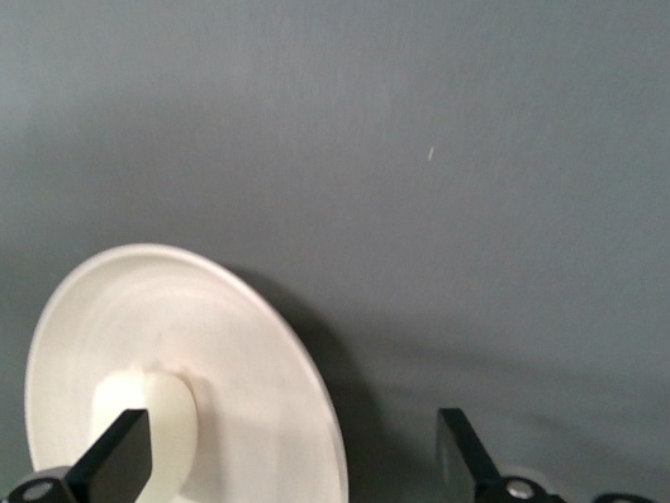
The spot at pixel (389, 32) is how far from the plate at pixel (275, 378), in inches?
6.1 in
Need the farther of the spot at pixel (416, 455) and the spot at pixel (564, 4) from the camera.
The spot at pixel (416, 455)
Depth reading at the plate at pixel (275, 378), in inches?
8.7 in
please estimate depth for the spot at pixel (630, 266)
In inches, please.
6.9 in
What's the camera depth reading for the spot at pixel (180, 84), in inches?
9.6 in
Give the depth of the spot at pixel (63, 108) relative to the camera. In inches, please.
10.9 in
